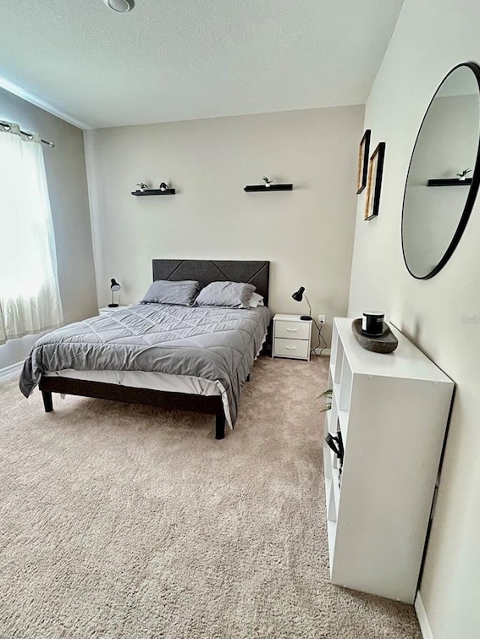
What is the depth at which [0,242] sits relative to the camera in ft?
9.15

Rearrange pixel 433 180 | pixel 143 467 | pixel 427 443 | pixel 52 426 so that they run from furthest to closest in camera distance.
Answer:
pixel 52 426, pixel 143 467, pixel 433 180, pixel 427 443

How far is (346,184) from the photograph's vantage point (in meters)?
3.36

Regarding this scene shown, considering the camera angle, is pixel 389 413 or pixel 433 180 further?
pixel 433 180

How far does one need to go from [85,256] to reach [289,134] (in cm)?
294

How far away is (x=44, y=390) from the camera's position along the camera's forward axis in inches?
90.1

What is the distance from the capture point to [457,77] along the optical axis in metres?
1.06

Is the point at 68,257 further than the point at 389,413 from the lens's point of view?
Yes

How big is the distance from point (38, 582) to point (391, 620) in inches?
52.2

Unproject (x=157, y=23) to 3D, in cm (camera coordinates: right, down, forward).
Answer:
(-55, -198, 201)

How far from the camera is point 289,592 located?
1.16 m

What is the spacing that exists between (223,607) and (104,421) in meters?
1.49

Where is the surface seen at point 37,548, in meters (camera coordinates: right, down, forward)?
(-0.88, 1.00, 1.30)

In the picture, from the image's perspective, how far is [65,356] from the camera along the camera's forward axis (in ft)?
7.03

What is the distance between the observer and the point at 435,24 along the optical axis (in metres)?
1.33

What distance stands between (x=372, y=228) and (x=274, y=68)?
61.9 inches

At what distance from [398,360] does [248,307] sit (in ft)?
7.48

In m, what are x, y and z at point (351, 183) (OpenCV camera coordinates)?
(1.21, -1.49, 3.34)

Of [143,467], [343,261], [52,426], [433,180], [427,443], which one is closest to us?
[427,443]

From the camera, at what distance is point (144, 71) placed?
257cm

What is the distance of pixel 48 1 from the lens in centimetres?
183

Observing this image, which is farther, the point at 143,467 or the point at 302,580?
the point at 143,467

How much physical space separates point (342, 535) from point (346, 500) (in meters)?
0.15
